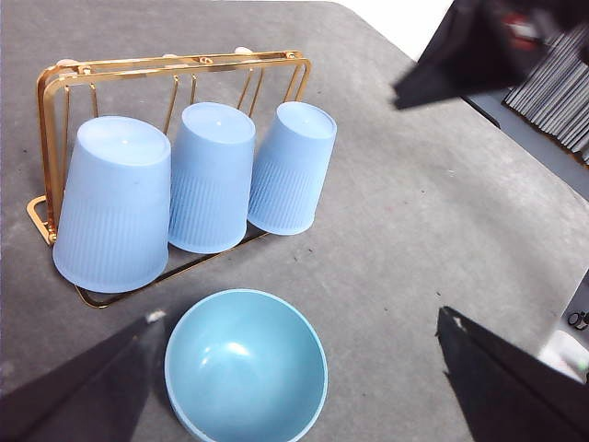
Using a camera-centered coordinate system with x right, y down, z forward, where is the cup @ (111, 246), in centimetres?
(-13.3, 1.7, 29.5)

